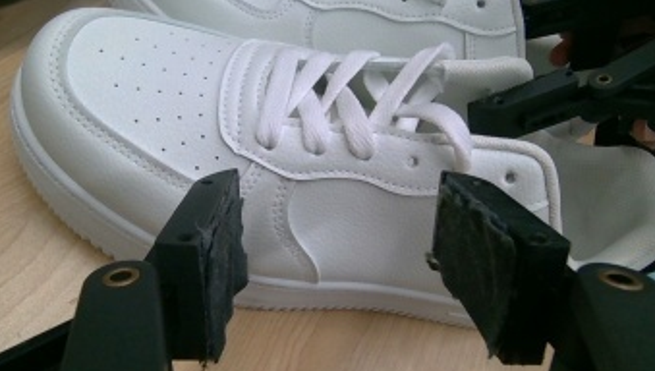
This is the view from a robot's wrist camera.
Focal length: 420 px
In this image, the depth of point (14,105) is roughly 14.0 centimeters.
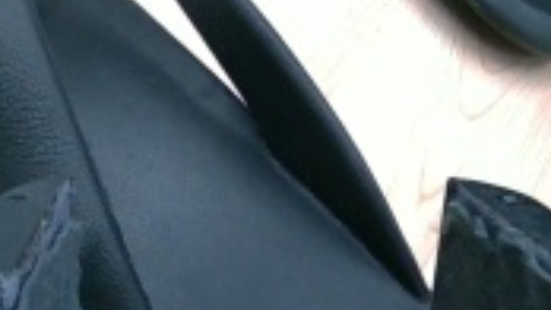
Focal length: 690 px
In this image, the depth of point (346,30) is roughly 26.5 centimeters.
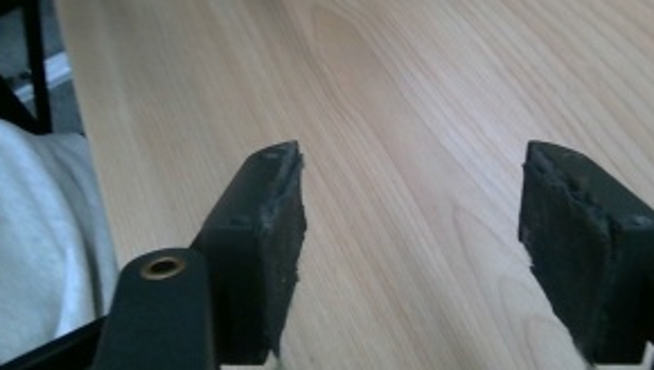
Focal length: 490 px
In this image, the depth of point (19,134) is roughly 25.8 centimeters.
